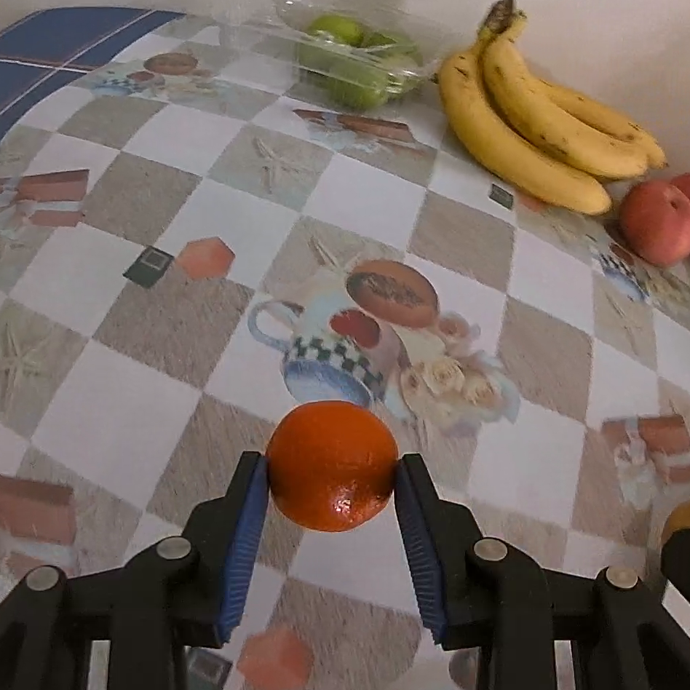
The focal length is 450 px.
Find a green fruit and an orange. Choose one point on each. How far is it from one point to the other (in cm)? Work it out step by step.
Green fruit: pixel (340, 29), depth ≈ 33.9 cm
Orange: pixel (332, 456), depth ≈ 11.5 cm
Gap in the image plane ≈ 32.3 cm
Depth gap = 33.9 - 11.5 = 22.4 cm
Straight-line distance = √(gap in the image plane² + depth gap²) = √(32.3² + 22.4²) = 39.3 cm
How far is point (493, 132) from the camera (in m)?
0.29
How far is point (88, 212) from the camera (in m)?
0.24
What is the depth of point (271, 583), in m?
0.17
